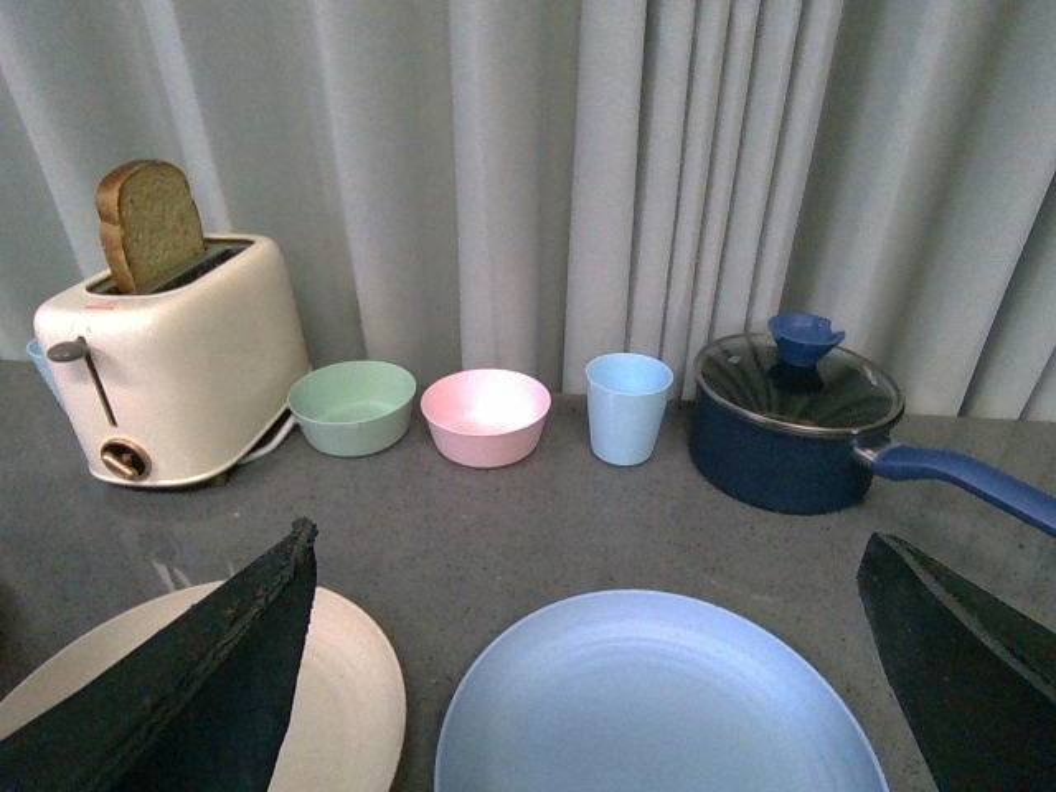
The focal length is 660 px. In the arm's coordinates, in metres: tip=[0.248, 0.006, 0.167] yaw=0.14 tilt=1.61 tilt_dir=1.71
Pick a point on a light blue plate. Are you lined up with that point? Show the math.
Light blue plate: pixel (614, 692)
Going straight down, the gripper lands: below the image
Gap right in the image ≈ 0.035 m
Gap up in the image ≈ 0.184 m
Image right, in the arm's axes = (cos(yaw), sin(yaw)) = (cos(0.14), sin(0.14)) = (0.990, 0.140)
Image up, in the arm's axes = (-sin(yaw), cos(yaw)) = (-0.140, 0.990)
Move = gap right * image right + gap up * image up = 0.035 * (0.990, 0.140) + 0.184 * (-0.140, 0.990) = (0.009, 0.187) m
Goal = tip + move = (0.248, 0.006) + (0.009, 0.187) = (0.257, 0.193) m
Length of the move = sqrt(0.009^2 + 0.187^2) = 0.187 m
Lined up (within 0.02 m)? 0.187 >= 0.02, so no
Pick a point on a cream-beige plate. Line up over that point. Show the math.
Cream-beige plate: pixel (342, 743)
Going straight down, the gripper lands: below the image
Gap right in the image ≈ -0.115 m
Gap up in the image ≈ 0.147 m
Image right, in the arm's axes = (cos(yaw), sin(yaw)) = (cos(0.14), sin(0.14)) = (0.990, 0.140)
Image up, in the arm's axes = (-sin(yaw), cos(yaw)) = (-0.140, 0.990)
Move = gap right * image right + gap up * image up = -0.115 * (0.990, 0.140) + 0.147 * (-0.140, 0.990) = (-0.134, 0.129) m
Goal = tip + move = (0.248, 0.006) + (-0.134, 0.129) = (0.114, 0.135) m
Length of the move = sqrt((-0.134)^2 + 0.129^2) = 0.186 m
Lined up before the move (within 0.02 m)? 0.186 >= 0.02, so no
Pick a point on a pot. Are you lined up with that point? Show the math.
Pot: pixel (797, 413)
Going straight down, the gripper lands: below the image
Gap right in the image ≈ 0.193 m
Gap up in the image ≈ 0.363 m
Image right, in the arm's axes = (cos(yaw), sin(yaw)) = (cos(0.14), sin(0.14)) = (0.990, 0.140)
Image up, in the arm's axes = (-sin(yaw), cos(yaw)) = (-0.140, 0.990)
Move = gap right * image right + gap up * image up = 0.193 * (0.990, 0.140) + 0.363 * (-0.140, 0.990) = (0.140, 0.386) m
Goal = tip + move = (0.248, 0.006) + (0.140, 0.386) = (0.388, 0.392) m
Length of the move = sqrt(0.140^2 + 0.386^2) = 0.411 m
Lined up (within 0.02 m)? 0.411 >= 0.02, so no
